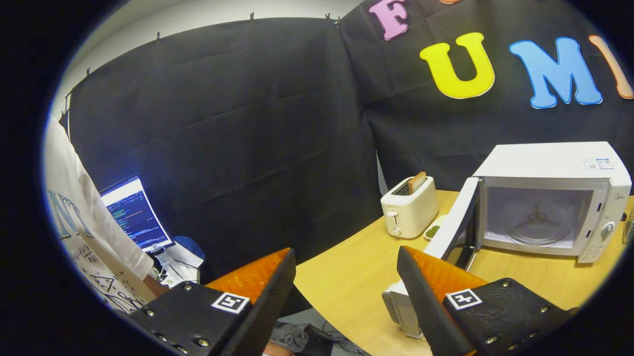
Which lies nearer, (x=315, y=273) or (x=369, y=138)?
(x=315, y=273)

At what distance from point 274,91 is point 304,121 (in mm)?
230

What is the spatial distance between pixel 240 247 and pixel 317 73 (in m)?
1.069

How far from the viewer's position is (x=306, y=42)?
929 mm

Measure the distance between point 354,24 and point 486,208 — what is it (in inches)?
51.79

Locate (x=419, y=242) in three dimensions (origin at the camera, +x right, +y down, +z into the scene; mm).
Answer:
(303, 232, 546)

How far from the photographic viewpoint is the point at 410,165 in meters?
0.999

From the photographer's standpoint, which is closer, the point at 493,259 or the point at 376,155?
the point at 493,259

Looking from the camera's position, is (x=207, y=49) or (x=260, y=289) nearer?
(x=260, y=289)

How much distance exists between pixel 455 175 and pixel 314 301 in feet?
2.670

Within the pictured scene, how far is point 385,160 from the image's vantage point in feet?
3.755

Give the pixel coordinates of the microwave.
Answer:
(558, 203)

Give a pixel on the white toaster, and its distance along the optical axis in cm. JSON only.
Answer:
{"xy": [409, 208], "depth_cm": 54.7}

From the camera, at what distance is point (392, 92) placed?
927mm

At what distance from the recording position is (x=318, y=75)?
3.180 feet

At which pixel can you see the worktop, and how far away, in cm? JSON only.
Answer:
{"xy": [347, 276], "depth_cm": 53.1}

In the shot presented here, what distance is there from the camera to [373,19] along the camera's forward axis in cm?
79.5

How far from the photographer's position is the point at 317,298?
47.4 cm

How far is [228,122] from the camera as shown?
822mm

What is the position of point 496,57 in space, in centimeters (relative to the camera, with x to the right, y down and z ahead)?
(63.0, -51.2, 39.8)
